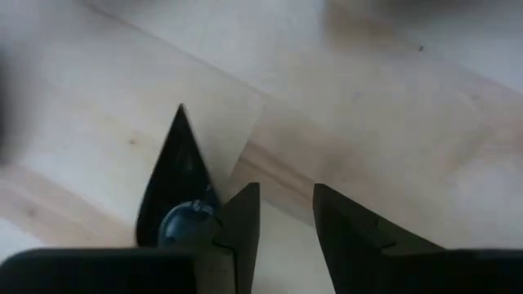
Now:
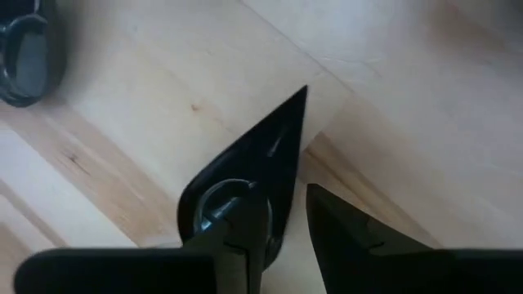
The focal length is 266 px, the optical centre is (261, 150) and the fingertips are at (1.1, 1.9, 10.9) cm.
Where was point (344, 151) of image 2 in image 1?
[273, 153]
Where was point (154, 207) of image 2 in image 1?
[115, 240]
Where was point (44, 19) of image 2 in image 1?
out of view
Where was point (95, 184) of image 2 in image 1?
[56, 232]
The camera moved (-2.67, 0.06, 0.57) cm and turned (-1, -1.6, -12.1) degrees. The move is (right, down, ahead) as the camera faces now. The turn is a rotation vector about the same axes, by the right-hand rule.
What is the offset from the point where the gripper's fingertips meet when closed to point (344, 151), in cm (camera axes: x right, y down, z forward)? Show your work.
Same point in image 1: (273, 153)
Lens distortion: small
Corrected for the turn = (273, 153) rotated by (1, 1.6, 12.1) degrees = (280, 152)
Disparity in x = 280 − 344 = -64 px
Pixels from centre = 280 − 261 = 19 px
Depth = (focal length × move right − pixels from centre × move ahead) ÷ disparity = (266 × (-2.67) − 19 × 0.57) ÷ (-64) = (-710.22 − 10.83) ÷ (-64) = -721.05 ÷ (-64) = 11.3 cm
Right of the camera = (x − centre x) × depth ÷ focal length = (344 − 261) × 11.3 ÷ 266 = 3.5 cm
Down from the camera = (y − centre y) × depth ÷ focal length = (151 − 150) × 11.3 ÷ 266 = 0.0 cm
From the fingertips = (right, down, depth) − fingertips = (3.5, 0.0, 11.3) − (1.1, 1.9, 10.9) = (2.4, -1.9, 0.4) cm
Between the fingers? maybe
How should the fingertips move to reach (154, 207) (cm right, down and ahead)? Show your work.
Same point in image 1: (115, 240)
Lens distortion: small
Corrected for the turn = (115, 240) rotated by (1, 1.6, 12.1) degrees = (110, 202)
Disparity in x = 110 − 154 = -44 px
Pixels from centre = 110 − 261 = -151 px
Depth = (focal length × move right − pixels from centre × move ahead) ÷ disparity = (266 × (-2.67) − (-151) × 0.57) ÷ (-44) = (-710.22 − (-86.07)) ÷ (-44) = -624.15 ÷ (-44) = 14.2 cm
Right of the camera = (x − centre x) × depth ÷ focal length = (154 − 261) × 14.2 ÷ 266 = -5.7 cm
Down from the camera = (y − centre y) × depth ÷ focal length = (207 − 150) × 14.2 ÷ 266 = 3.0 cm
From the fingertips = (right, down, depth) − fingertips = (-5.7, 3.0, 14.2) − (1.1, 1.9, 10.9) = (-6.8, 1.1, 3.3) cm
Between the fingers? no
